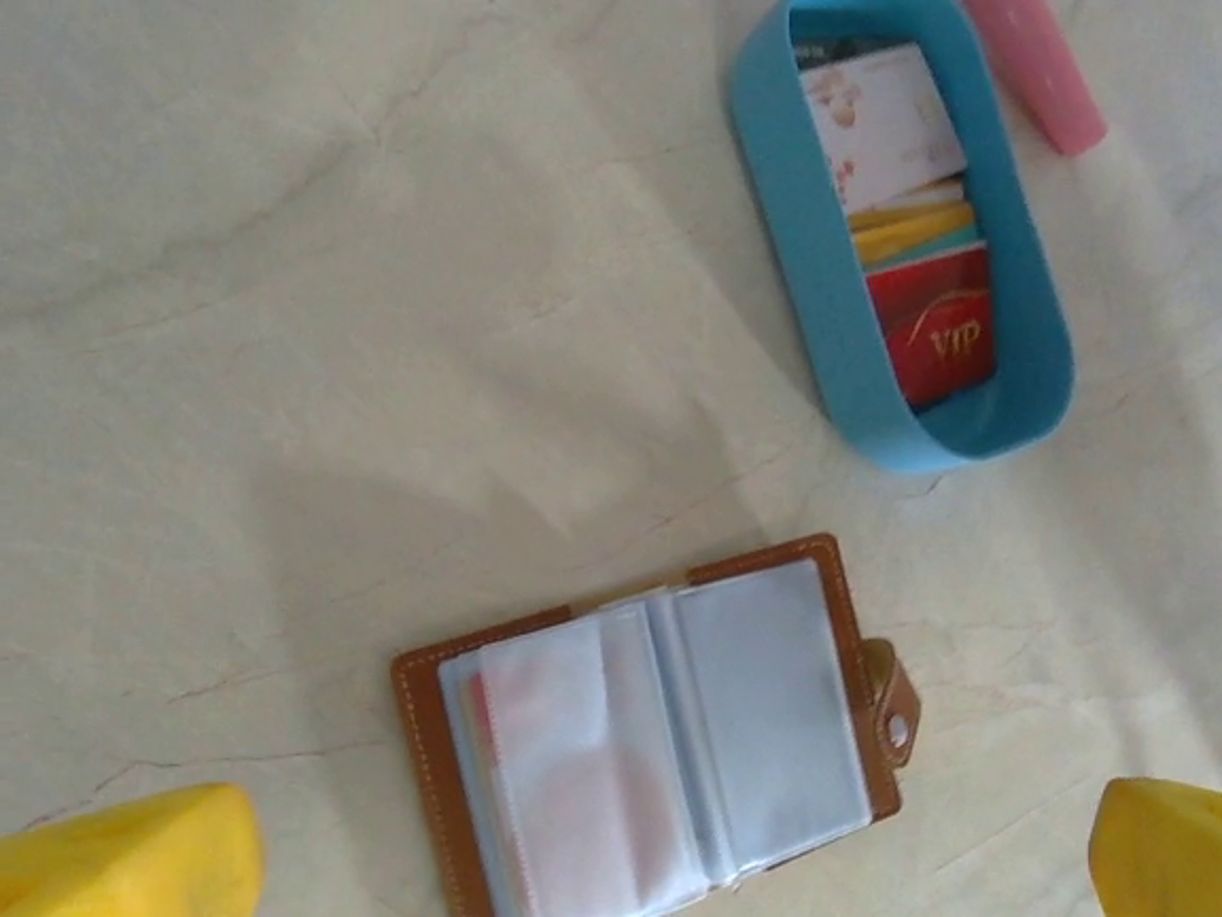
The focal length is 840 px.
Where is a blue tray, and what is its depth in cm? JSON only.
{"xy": [1010, 412], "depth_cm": 34.6}
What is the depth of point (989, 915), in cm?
33.1
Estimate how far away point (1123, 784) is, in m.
0.089
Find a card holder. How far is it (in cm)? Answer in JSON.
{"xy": [639, 752], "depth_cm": 25.9}
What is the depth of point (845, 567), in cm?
32.0
